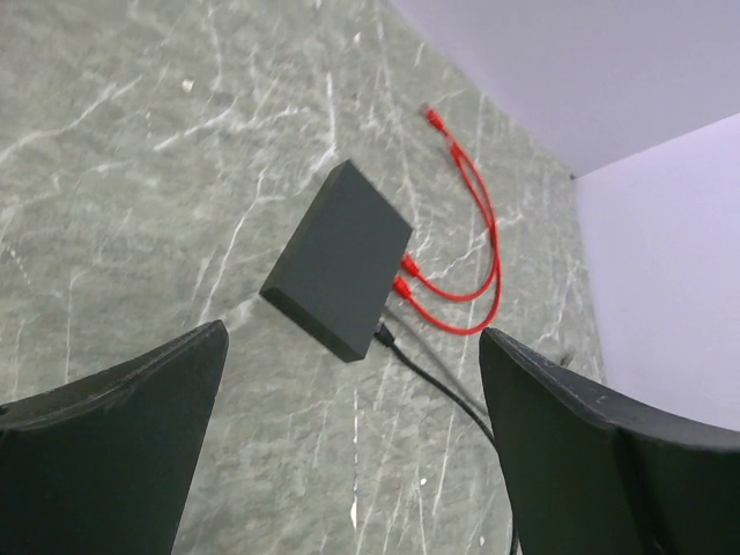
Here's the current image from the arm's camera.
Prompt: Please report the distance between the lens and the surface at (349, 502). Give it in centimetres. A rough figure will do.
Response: 36 cm

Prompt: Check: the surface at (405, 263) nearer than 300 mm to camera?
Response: no

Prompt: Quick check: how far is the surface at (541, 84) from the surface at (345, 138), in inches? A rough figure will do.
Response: 18 in

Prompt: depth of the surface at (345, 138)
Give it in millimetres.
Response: 467 mm

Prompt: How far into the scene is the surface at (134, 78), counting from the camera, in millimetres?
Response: 322 mm

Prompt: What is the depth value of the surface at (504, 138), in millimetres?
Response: 749 mm

